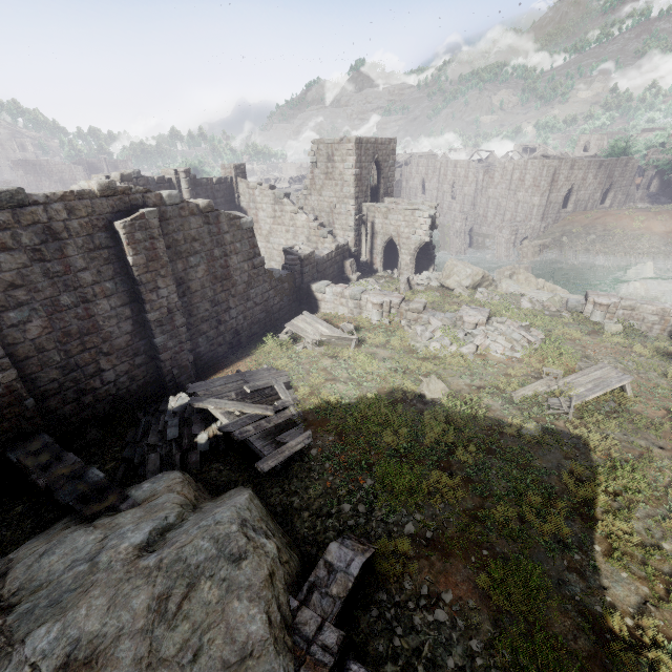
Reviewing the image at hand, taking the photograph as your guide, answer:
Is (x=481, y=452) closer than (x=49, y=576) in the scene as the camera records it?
No

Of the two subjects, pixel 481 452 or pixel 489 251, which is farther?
pixel 489 251

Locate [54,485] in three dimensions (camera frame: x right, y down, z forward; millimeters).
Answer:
(-6650, 3529, 7926)

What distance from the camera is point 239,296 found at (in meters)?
15.8

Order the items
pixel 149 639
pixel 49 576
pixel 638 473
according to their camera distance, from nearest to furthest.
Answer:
pixel 149 639, pixel 49 576, pixel 638 473

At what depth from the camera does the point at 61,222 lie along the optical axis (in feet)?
30.2

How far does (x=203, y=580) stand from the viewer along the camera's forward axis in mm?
5422

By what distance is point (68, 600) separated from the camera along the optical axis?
17.5 ft

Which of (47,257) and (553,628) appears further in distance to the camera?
(47,257)

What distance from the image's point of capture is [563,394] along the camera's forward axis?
11180 mm

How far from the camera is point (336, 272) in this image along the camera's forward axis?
23.2 meters

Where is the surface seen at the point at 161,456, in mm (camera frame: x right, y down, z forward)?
(-5207, 3581, 10008)

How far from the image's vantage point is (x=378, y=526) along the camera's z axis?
775 centimetres

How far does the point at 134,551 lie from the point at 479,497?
7.43 metres

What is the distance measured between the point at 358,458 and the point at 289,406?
326 centimetres

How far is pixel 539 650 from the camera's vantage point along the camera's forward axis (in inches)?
204

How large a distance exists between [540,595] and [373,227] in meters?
25.0

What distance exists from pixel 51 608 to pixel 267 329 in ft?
44.8

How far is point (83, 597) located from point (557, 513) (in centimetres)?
931

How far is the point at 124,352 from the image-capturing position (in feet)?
38.0

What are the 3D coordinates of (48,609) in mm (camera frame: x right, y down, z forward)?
(-4514, 4299, 5281)

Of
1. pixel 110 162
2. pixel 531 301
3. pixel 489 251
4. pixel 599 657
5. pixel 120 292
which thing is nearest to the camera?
pixel 599 657

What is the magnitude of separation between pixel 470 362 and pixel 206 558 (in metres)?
11.4
